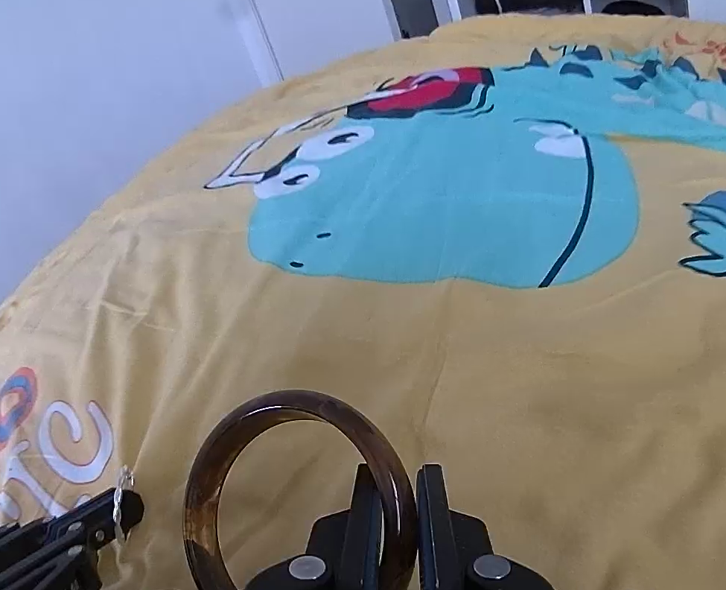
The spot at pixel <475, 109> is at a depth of 44.4 cm.
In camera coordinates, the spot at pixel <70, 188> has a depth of 134.2 cm.
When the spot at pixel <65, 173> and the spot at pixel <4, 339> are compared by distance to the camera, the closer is the spot at pixel <4, 339>.
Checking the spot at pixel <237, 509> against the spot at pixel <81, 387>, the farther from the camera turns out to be the spot at pixel <81, 387>.
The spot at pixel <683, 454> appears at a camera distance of 13.7 cm.
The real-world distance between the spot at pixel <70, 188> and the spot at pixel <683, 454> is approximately 172.1 cm.
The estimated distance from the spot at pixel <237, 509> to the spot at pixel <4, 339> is 50.0 cm.
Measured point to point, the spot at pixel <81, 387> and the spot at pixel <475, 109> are 44.3 cm apart.
